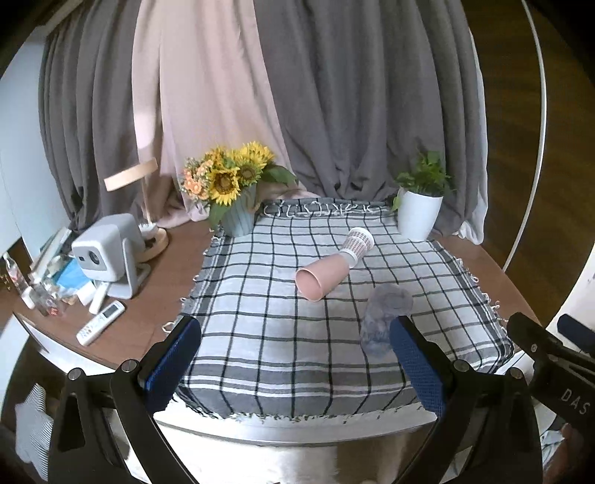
Can I get the width of the pink cup?
A gripper closing on the pink cup needs an opening of about 65 mm.

Length of the pink cup?
Based on the photo, the length of the pink cup is estimated at 120 mm.

Find which of the pink cup and the white potted plant at (418, 200) lies farther from the camera.
Between the pink cup and the white potted plant at (418, 200), the one lying at greater depth is the white potted plant.

